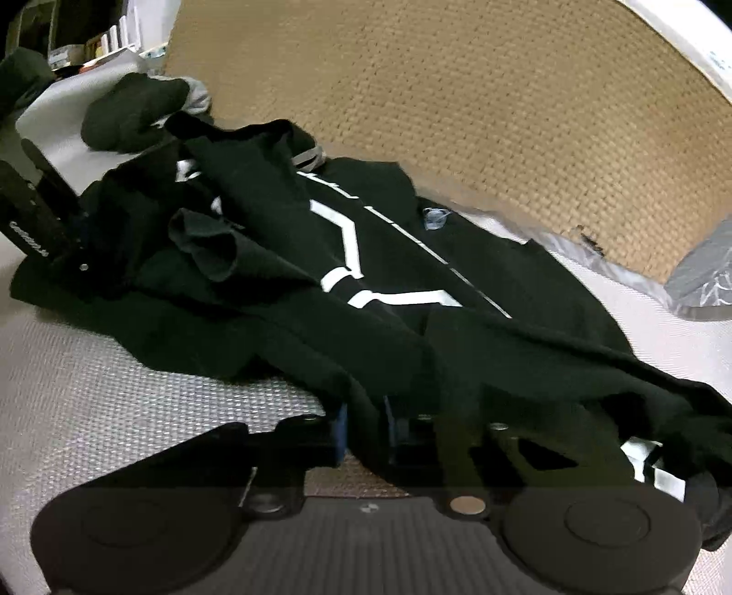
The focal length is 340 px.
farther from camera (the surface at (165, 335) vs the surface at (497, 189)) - The surface at (497, 189)
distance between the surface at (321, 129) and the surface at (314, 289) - 16.2 inches
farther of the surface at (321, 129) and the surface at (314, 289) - The surface at (321, 129)
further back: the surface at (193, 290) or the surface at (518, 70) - The surface at (518, 70)
